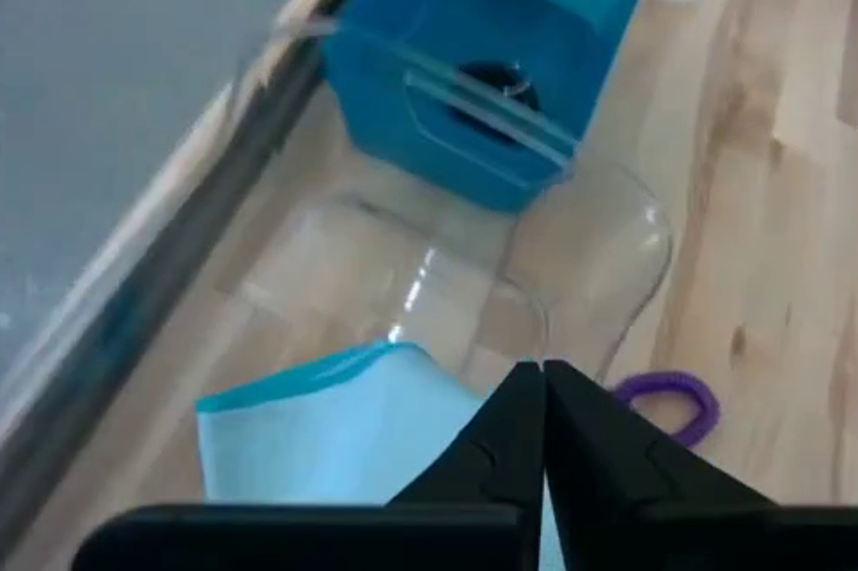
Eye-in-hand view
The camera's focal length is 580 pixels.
To point the jaws dead-on at the pale blue cloth at x=328, y=433, how much should they move horizontally and vertically in the end effector's frame? Use inches.
2.9 left and 3.0 down
How far does the TCP still need to travel forward to reach the level of the pale blue cloth at x=328, y=433? Use inches. Digits only.
3.7
